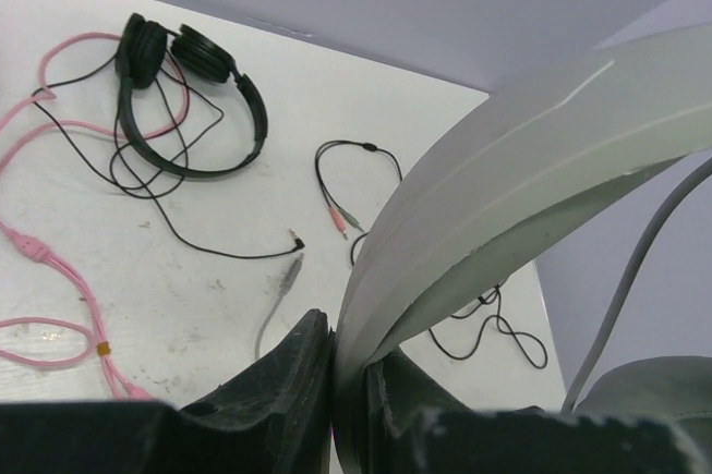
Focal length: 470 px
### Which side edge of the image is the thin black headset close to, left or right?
left

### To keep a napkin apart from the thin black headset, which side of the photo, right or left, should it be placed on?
right

